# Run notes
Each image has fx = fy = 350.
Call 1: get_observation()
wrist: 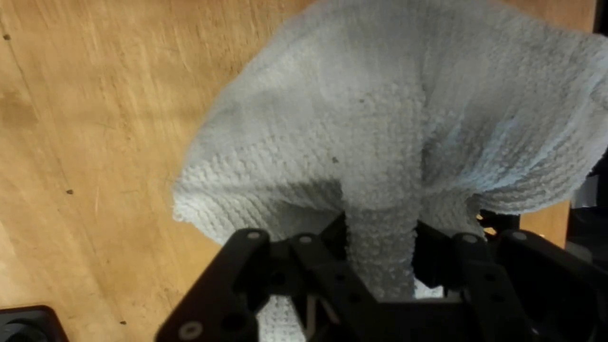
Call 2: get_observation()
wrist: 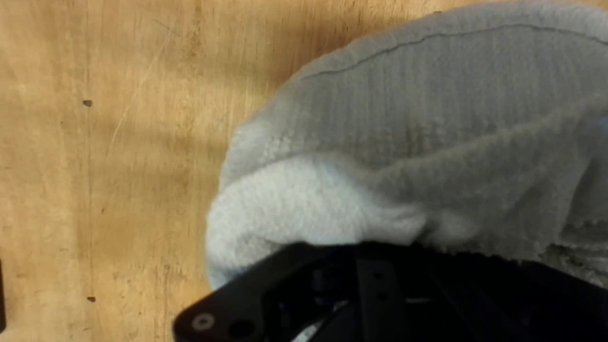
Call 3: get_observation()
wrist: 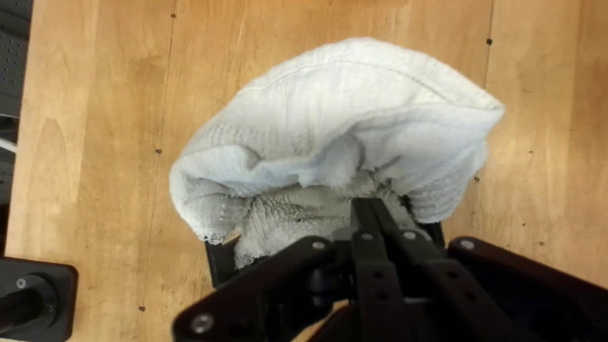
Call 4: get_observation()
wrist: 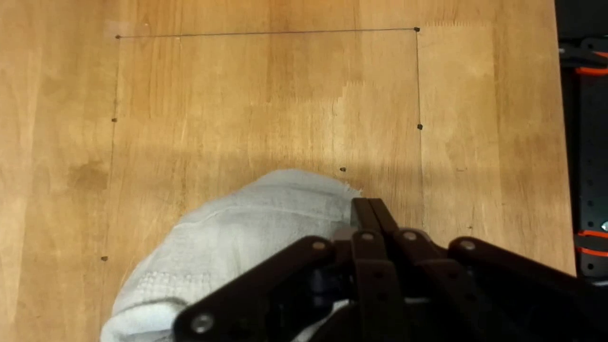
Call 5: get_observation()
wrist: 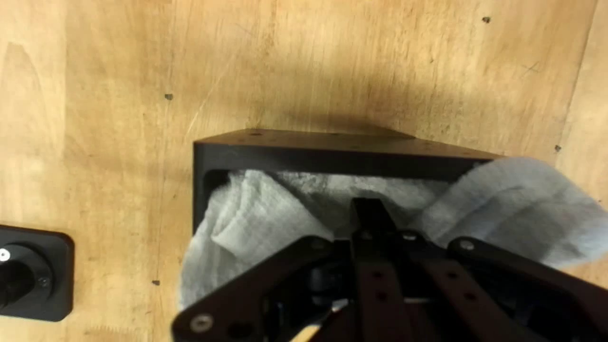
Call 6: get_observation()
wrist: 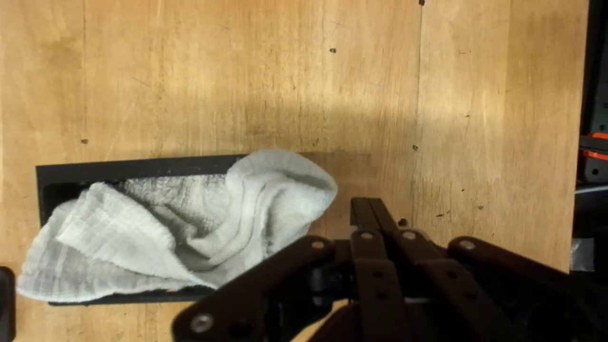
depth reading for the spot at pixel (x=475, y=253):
114mm
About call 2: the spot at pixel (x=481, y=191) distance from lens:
110mm
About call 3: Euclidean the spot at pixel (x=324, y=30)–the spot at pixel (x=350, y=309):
297mm
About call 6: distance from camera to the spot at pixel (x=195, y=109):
318mm
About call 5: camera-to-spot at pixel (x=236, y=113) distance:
268mm
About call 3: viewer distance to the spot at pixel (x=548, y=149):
315mm
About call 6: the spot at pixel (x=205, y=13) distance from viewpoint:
313mm
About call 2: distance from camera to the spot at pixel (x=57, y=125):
243mm
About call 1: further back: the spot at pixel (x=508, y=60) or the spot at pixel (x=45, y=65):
the spot at pixel (x=45, y=65)
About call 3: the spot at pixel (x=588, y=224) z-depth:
311mm
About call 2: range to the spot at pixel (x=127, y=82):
237mm
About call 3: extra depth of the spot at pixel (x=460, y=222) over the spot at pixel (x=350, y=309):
227mm
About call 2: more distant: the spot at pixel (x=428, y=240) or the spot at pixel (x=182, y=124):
the spot at pixel (x=182, y=124)
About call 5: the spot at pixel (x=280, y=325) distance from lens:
102mm
